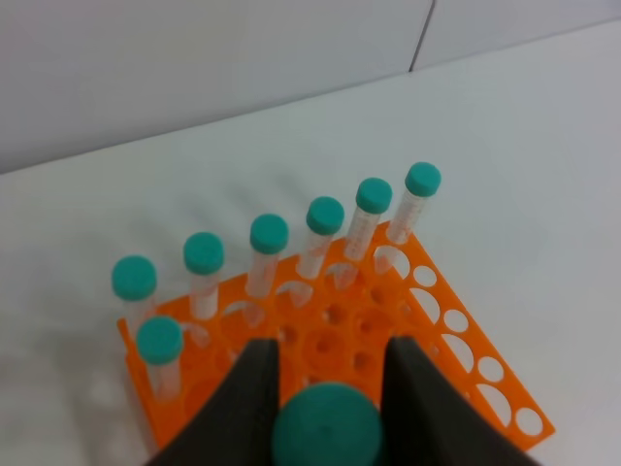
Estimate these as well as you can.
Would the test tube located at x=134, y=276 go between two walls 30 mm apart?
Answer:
Yes.
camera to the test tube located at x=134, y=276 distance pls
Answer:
293 mm.
